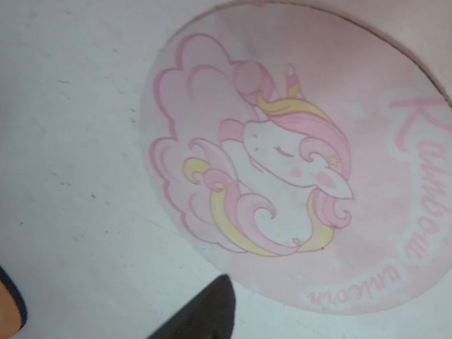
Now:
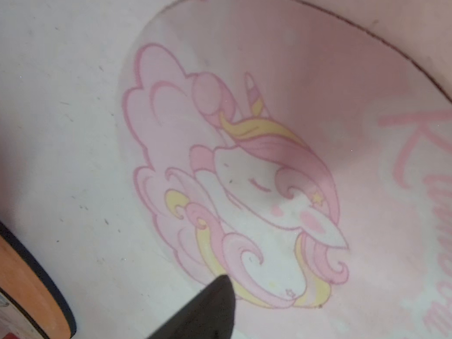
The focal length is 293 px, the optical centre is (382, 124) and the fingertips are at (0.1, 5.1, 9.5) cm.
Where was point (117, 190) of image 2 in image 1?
[114, 163]
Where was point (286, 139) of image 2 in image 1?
[314, 116]
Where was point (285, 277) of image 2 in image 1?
[293, 228]
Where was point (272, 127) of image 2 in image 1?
[303, 106]
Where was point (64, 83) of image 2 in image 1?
[66, 62]
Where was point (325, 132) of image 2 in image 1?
[347, 111]
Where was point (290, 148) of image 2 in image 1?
[316, 122]
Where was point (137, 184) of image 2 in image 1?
[153, 154]
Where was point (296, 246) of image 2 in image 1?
[309, 200]
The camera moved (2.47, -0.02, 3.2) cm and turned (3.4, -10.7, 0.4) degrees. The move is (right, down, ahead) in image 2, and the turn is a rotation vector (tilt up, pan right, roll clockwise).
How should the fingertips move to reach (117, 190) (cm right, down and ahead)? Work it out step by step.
Same point in image 1: (114, 163)
Lens distortion: small
With the camera's turn undone = (114, 163) rotated by (-3.4, 10.7, -0.4) degrees = (199, 176)
Parallax in x = 199 - 117 = 82 px
Pixels from centre = 199 - 382 = -183 px
Depth = (focal length · move right - pixels from centre · move ahead) / parallax = (293 · 2.47 - (-183) · 3.2) / 82 = (723.71 - (-585.6)) / 82 = 1309.31 / 82 = 16.0 cm
Right of the camera ≈ -14.5 cm
Down from the camera ≈ 3.4 cm
From the fingertips = (right, down, depth) - fingertips = (-14.5, 3.4, 16.0) - (0.1, 5.1, 9.5) = (-14.6, -1.7, 6.5) cm
Between the fingers? no
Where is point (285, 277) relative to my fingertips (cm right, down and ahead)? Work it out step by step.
Same point in image 1: (293, 228)
Lens distortion: small
With the camera's turn undone = (293, 228) rotated by (-3.4, 10.7, -0.4) degrees = (350, 244)
Parallax in x = 350 - 285 = 65 px
Pixels from centre = 350 - 382 = -32 px
Depth = (focal length · move right - pixels from centre · move ahead) / parallax = (293 · 2.47 - (-32) · 3.2) / 65 = (723.71 - (-102.4)) / 65 = 826.11 / 65 = 12.7 cm
Right of the camera ≈ -4.2 cm
Down from the camera ≈ 6.2 cm
From the fingertips = (right, down, depth) - fingertips = (-4.2, 6.2, 12.7) - (0.1, 5.1, 9.5) = (-4.3, 1.1, 3.2) cm
Between the fingers? no
